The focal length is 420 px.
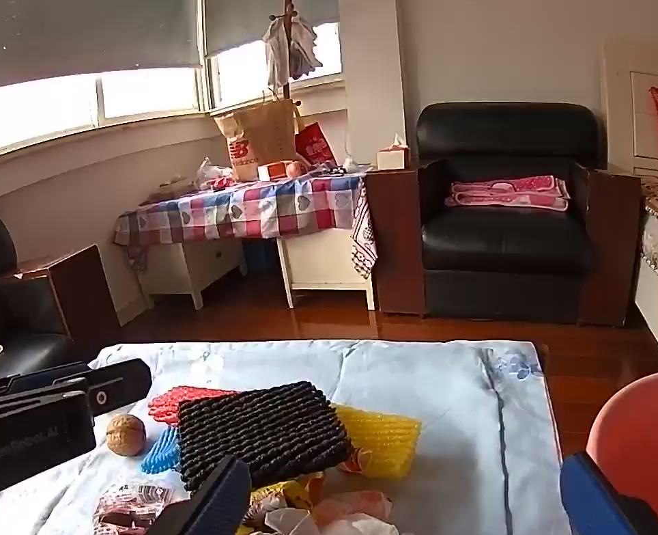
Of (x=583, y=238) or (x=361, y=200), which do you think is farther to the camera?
(x=361, y=200)

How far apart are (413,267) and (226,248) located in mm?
1103

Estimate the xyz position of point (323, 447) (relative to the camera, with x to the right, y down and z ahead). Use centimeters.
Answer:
(-0.5, 9.5, 21.0)

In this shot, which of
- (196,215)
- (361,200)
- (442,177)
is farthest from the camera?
(196,215)

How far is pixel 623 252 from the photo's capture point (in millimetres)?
1105

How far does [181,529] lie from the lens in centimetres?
7.0

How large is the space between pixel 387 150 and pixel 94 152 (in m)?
1.395

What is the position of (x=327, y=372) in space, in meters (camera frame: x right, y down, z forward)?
(-0.002, 0.093, 0.370)

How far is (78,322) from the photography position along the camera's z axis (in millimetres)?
1010

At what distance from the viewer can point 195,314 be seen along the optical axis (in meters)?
1.920

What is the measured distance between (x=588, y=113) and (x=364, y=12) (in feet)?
3.748

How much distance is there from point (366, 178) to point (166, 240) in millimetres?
998

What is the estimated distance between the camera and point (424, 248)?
4.493 ft

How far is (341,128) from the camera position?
7.004 feet

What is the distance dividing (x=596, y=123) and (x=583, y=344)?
101.8 cm

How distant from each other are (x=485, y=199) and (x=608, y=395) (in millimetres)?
838

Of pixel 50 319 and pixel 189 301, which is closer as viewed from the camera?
pixel 50 319

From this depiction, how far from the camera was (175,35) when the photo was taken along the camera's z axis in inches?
85.50

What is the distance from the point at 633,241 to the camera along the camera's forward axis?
42.49 inches

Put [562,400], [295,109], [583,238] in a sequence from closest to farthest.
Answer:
[562,400] < [583,238] < [295,109]

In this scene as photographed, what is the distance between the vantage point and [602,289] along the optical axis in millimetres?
1170

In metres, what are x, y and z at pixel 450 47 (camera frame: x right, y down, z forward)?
(0.521, -1.084, 1.774)
